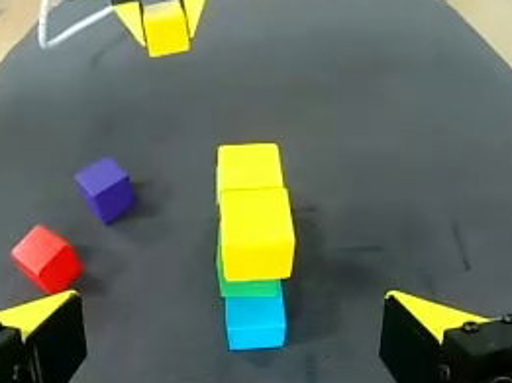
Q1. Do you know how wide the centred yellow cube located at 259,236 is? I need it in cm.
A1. Around 3.0 cm

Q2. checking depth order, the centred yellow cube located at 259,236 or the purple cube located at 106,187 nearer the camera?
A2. The centred yellow cube

